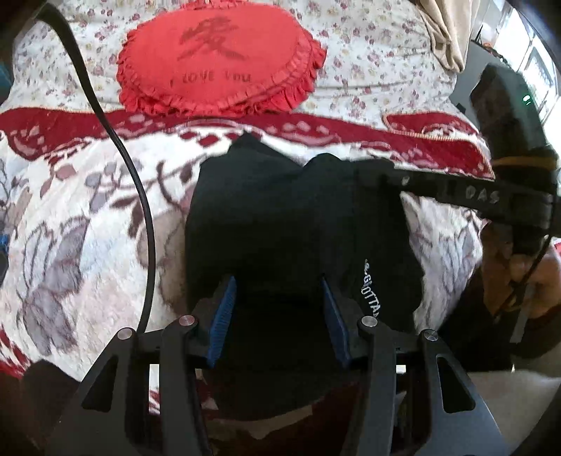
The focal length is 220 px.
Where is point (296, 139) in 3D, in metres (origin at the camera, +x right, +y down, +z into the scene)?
(0.027, -0.128, 0.288)

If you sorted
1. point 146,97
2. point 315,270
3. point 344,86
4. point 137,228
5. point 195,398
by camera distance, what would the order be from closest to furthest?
point 195,398
point 315,270
point 137,228
point 146,97
point 344,86

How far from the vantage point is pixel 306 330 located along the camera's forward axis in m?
0.12

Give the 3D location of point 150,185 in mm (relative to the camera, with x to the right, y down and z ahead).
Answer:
(-129, -45, 188)

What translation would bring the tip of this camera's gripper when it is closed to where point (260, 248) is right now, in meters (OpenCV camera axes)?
(-0.011, -0.022, 0.009)

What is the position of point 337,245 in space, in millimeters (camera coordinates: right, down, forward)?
(41, 11, 147)

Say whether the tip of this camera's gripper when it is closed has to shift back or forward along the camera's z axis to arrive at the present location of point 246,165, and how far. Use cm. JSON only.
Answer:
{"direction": "forward", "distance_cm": 4.7}

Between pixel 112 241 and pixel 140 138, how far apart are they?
0.502ft

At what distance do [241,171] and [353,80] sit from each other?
1.710 feet

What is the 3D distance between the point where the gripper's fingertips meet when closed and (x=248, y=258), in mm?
26

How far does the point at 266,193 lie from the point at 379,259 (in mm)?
99

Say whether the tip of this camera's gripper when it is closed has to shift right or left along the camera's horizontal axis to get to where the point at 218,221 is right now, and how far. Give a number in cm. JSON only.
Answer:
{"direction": "left", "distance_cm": 4.0}

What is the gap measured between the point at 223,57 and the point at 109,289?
364mm

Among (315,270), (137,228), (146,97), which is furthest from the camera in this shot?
(146,97)

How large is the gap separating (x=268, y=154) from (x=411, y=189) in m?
0.13

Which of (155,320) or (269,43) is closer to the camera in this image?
(155,320)

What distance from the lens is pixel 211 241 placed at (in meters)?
0.14

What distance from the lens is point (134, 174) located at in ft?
0.61

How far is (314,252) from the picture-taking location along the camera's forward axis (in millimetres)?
141

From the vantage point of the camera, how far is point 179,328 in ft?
0.23

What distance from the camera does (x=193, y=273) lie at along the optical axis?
13.4cm

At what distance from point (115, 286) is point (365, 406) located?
185 mm

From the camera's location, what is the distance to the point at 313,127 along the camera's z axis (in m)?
0.32

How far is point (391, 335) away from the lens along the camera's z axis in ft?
0.22

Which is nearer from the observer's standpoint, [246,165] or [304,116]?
[246,165]

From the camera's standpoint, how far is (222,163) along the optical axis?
7.14 inches

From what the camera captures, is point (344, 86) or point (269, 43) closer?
point (269, 43)
